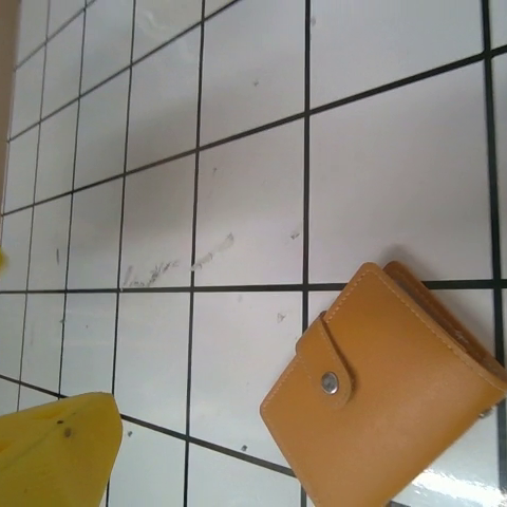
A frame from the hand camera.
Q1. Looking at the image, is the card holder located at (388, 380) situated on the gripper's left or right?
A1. Right, judging by the image.

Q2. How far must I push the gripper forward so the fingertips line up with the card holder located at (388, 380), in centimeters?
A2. I'd say 6.5 centimeters.

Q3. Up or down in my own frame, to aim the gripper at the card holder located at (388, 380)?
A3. Go down.

